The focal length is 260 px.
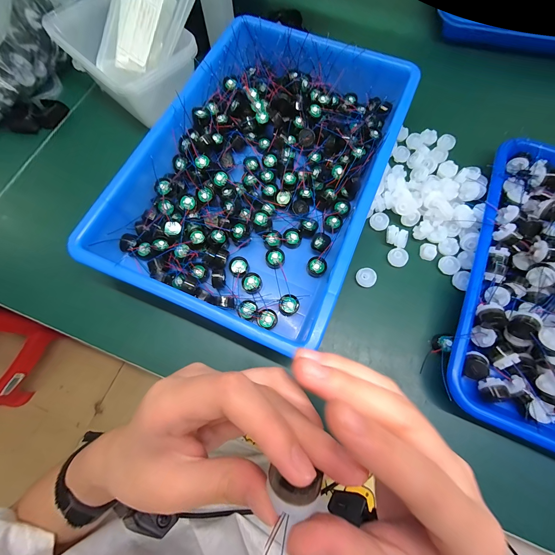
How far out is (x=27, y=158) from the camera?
0.35 metres

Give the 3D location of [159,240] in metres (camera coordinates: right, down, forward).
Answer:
(-0.127, -0.040, 0.282)

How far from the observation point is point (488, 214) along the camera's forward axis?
11.27 inches

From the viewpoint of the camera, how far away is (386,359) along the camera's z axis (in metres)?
0.27

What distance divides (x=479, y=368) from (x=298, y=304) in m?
0.18

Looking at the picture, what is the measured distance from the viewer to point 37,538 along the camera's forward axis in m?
0.22

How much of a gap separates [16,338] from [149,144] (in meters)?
1.24

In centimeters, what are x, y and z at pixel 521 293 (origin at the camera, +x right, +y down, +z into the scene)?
(24.6, 1.6, 26.5)

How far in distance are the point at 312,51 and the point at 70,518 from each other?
533 mm

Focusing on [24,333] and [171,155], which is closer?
[171,155]

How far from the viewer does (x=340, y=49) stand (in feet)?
1.05

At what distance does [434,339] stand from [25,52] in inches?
23.92

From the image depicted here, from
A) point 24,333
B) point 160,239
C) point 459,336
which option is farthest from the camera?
point 24,333

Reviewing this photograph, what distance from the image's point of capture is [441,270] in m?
0.29

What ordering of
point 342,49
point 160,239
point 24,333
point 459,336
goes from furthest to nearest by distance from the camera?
point 24,333
point 342,49
point 160,239
point 459,336

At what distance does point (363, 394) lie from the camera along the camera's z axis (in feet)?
0.34

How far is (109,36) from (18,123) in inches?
6.78

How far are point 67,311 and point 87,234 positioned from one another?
325 mm

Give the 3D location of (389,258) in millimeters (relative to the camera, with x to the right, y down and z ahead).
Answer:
(127, -22, 297)

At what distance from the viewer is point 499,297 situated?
0.866ft

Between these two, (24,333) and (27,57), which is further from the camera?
(24,333)

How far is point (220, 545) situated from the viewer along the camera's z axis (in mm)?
278

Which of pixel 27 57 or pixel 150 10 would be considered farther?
pixel 27 57
